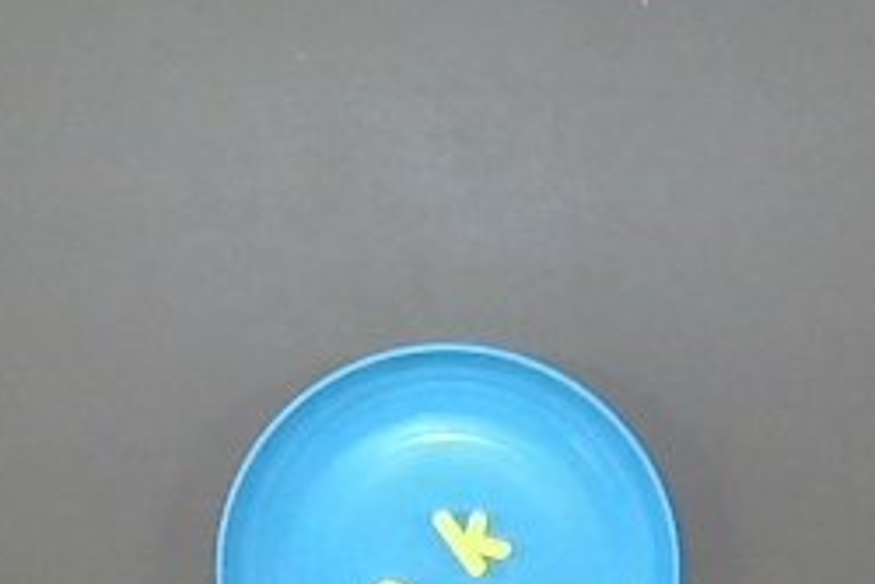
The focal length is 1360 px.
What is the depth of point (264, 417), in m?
0.600
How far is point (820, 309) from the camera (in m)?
0.590
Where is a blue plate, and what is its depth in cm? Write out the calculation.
Position in the image: (446, 543)
Endpoints: (218, 573), (677, 573)
Apparent span = 677 - 218 = 459 px
Physical span ~ 19.6 cm
Depth = focal length * physical span / apparent span = 1360 * 19.6 / 459 = 58.1 cm
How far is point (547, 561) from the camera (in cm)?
59.4
